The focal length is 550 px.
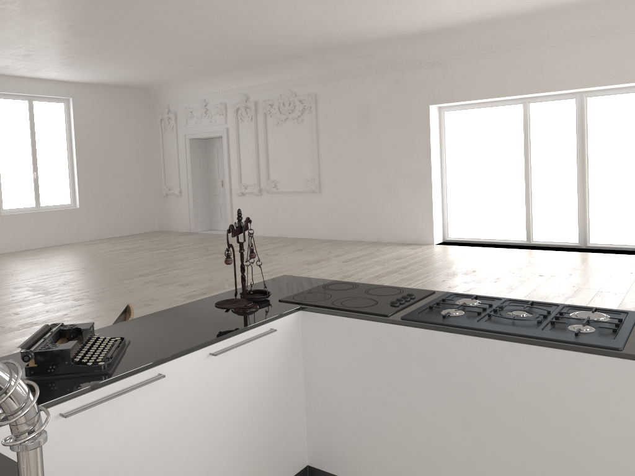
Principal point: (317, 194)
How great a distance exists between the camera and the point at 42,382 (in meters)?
1.80

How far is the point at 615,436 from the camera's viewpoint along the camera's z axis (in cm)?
186

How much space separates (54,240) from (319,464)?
11757 millimetres

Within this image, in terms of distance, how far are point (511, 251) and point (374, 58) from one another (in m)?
4.45

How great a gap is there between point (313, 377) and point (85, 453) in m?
1.13

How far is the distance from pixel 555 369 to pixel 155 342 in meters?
1.51

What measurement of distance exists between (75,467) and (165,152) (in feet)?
44.1

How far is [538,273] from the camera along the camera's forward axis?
24.0 feet

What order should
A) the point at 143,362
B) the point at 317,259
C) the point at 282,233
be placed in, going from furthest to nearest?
1. the point at 282,233
2. the point at 317,259
3. the point at 143,362

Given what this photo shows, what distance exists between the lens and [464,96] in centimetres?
973

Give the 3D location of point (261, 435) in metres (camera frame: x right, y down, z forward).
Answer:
(-0.25, 1.06, 2.40)

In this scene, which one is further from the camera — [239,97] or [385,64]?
[239,97]

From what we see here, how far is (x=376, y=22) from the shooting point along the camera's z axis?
878 centimetres

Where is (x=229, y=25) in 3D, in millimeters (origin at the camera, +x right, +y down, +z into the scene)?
(-1373, -2637, 8577)

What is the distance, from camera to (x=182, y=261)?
964cm

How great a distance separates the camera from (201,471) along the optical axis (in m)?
2.12

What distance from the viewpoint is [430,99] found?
398 inches

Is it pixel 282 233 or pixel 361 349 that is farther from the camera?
pixel 282 233

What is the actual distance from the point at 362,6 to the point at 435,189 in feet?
12.8

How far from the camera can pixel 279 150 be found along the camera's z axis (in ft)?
40.3

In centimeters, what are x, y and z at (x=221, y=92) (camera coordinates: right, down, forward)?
(-231, -245, 1322)

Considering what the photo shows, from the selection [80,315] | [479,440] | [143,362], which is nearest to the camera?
[143,362]
